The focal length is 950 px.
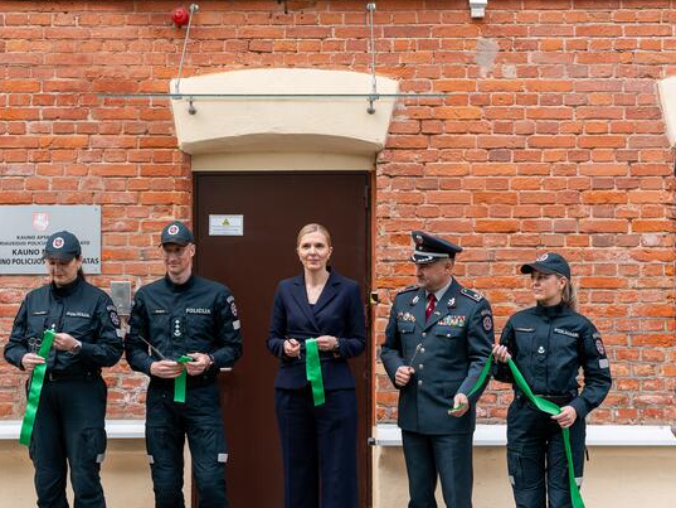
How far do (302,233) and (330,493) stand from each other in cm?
140

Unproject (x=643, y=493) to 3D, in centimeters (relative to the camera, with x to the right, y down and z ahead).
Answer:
(190, 149, 591)

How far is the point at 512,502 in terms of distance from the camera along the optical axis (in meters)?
5.88

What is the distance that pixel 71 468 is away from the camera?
5.00 metres

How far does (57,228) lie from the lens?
5.91 meters

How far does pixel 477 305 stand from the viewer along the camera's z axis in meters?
4.95

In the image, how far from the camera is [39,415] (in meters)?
4.99

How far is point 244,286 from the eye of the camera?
6086 mm

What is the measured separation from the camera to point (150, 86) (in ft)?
19.7

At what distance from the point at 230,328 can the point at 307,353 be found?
0.48 meters

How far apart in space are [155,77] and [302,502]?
2.79 metres

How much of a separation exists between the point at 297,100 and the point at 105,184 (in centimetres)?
133

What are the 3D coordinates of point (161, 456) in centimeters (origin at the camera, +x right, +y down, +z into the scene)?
(-94, 108, 501)

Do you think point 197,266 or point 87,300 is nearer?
point 87,300

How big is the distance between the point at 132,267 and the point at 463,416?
233cm

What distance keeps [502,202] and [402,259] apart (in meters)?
0.73

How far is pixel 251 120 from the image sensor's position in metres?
5.88

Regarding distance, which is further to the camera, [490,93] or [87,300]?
[490,93]

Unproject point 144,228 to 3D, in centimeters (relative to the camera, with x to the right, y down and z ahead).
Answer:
(-122, -16, 595)

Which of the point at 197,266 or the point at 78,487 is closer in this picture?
the point at 78,487

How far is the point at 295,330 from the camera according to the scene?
16.6 ft
